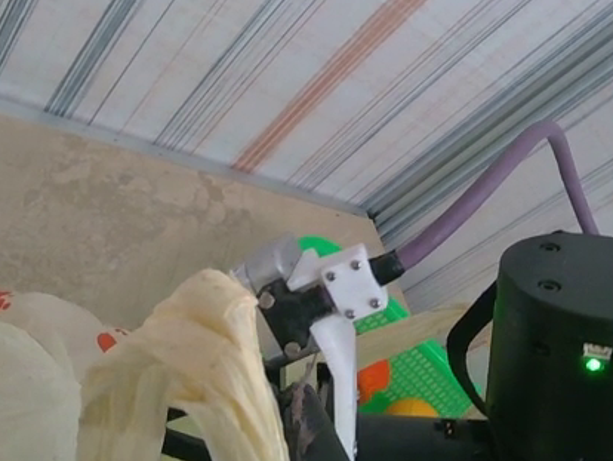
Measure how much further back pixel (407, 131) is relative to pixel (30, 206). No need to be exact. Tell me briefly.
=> 13 inches.
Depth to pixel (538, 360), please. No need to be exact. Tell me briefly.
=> It's roughly 7 inches from the lens.
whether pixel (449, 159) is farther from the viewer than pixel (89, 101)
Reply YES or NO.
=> YES
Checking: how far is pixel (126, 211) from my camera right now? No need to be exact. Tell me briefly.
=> I'd estimate 23 inches.
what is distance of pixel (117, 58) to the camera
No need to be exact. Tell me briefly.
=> I'd say 23 inches.
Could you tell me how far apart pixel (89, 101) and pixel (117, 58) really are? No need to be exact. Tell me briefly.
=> Somewhere around 3 inches.
